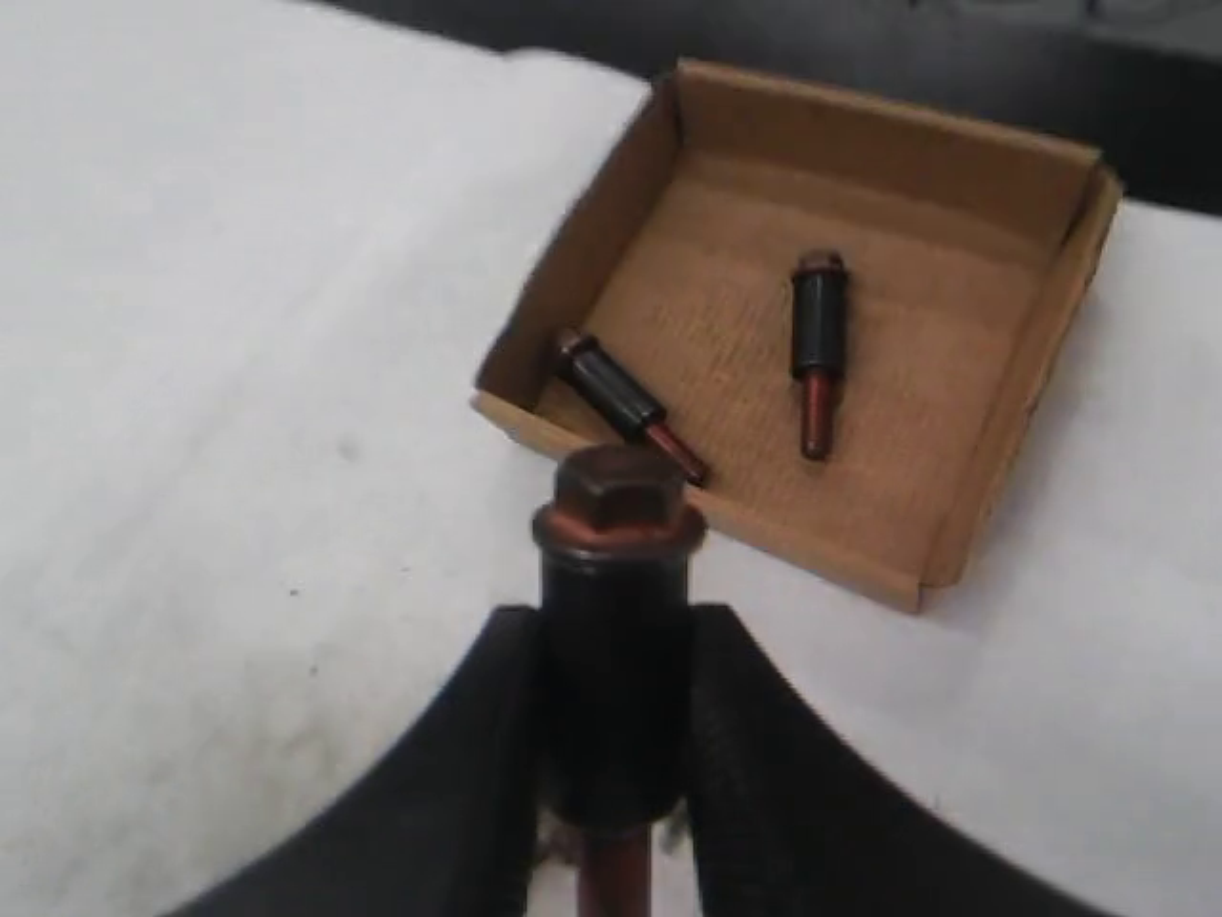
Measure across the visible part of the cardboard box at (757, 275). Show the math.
Physical size ≈ 16.4 cm
Opposite edges: (581, 199), (1037, 396)
Size in pixels = √((1037 − 581)² + (396 − 199)²) = 497 px
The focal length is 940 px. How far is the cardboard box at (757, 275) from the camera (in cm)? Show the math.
Depth = focal length × physical size / size in pixels = 940 × 16.4 / 497 = 31.0 cm
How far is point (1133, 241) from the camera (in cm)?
31.0
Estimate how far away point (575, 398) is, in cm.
32.6
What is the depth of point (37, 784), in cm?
30.4
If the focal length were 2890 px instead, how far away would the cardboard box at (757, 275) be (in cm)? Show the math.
Depth = focal length × physical size / size in pixels = 2890 × 16.4 / 497 = 95.4 cm
